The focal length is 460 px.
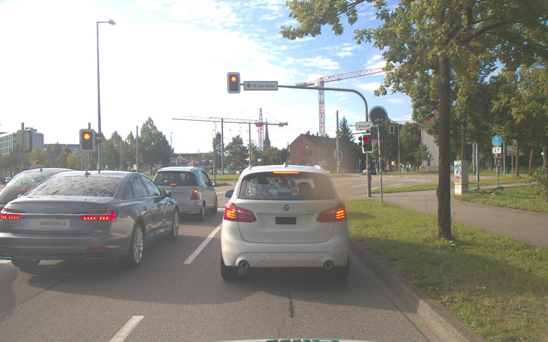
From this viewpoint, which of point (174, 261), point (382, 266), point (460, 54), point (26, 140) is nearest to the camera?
point (382, 266)

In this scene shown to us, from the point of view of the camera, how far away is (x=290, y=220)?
233 inches

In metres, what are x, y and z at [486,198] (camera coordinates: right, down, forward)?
(7.70, 1.08, 17.07)

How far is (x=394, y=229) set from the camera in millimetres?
9962

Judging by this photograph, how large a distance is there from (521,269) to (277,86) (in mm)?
18409

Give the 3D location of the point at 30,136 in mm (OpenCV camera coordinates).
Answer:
(-11590, -1400, 21497)

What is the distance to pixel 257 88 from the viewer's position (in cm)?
2347

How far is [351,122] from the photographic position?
24.0 m

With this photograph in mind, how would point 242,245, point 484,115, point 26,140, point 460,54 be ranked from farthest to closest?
1. point 484,115
2. point 26,140
3. point 460,54
4. point 242,245

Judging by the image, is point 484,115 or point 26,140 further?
point 484,115

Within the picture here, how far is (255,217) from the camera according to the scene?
5856 mm

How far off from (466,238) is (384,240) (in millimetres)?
1441

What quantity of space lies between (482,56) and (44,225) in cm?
899

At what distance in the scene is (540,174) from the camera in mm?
17359

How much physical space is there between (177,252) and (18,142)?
15864 millimetres

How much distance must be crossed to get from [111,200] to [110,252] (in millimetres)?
676

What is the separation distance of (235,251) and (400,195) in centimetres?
1917

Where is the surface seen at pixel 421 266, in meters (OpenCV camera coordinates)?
(1.95, 1.29, 6.32)

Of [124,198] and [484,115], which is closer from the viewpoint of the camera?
[124,198]

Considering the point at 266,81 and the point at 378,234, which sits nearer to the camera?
the point at 378,234

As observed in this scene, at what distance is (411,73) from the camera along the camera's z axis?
9.52 metres

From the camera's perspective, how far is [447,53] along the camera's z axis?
8.02 metres

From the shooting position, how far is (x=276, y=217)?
19.5 feet
